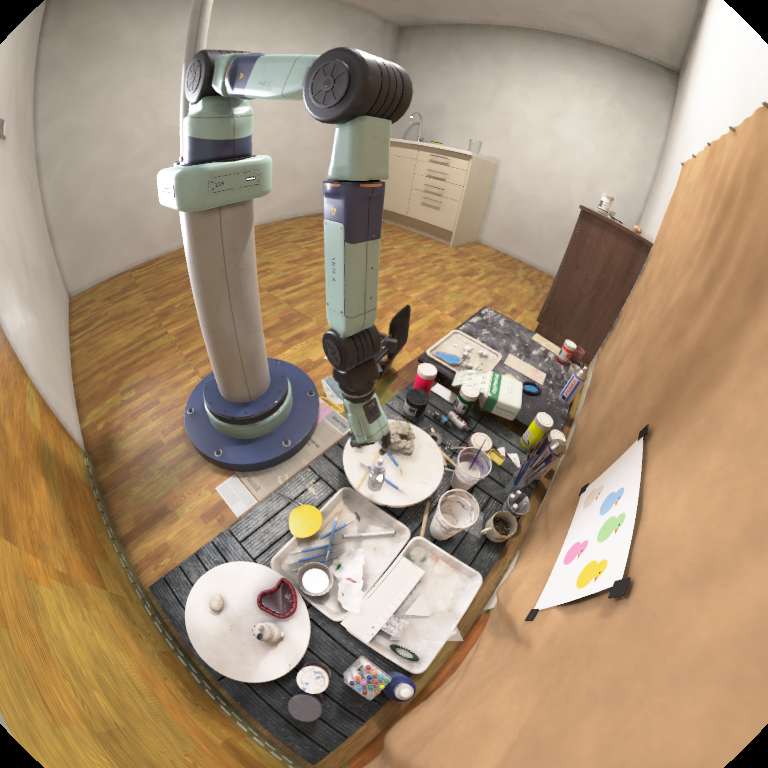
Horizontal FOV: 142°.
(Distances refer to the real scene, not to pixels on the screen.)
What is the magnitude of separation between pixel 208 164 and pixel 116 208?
2117 millimetres

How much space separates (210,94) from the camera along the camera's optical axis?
316mm

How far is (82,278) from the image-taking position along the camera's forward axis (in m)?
1.428

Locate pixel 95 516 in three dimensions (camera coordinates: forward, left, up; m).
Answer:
(0.521, 0.783, -0.360)

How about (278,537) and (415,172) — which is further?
(415,172)

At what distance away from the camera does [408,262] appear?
2.138 metres

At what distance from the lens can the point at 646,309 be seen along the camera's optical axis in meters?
0.765

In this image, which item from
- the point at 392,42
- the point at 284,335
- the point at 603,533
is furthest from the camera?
the point at 392,42

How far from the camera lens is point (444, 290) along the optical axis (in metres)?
1.871

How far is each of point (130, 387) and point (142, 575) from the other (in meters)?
0.774

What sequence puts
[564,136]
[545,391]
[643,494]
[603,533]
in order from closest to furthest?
[643,494] < [603,533] < [545,391] < [564,136]

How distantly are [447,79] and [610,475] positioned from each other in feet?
12.032

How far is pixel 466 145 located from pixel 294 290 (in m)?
2.437

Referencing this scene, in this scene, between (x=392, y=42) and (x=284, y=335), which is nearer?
(x=284, y=335)

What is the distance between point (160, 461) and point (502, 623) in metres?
1.037

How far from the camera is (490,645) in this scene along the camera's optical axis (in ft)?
1.355

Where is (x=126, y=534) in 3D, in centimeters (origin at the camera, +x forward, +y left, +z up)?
(59.7, 74.4, -43.5)

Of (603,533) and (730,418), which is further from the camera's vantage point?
(603,533)

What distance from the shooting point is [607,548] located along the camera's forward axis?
0.313 meters

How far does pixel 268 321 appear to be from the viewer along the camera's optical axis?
54.74 inches

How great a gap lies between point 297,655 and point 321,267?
77.69 inches

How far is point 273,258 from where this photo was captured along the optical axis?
194.3cm

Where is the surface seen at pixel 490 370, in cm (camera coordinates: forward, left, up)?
(121.7, -43.7, 5.5)
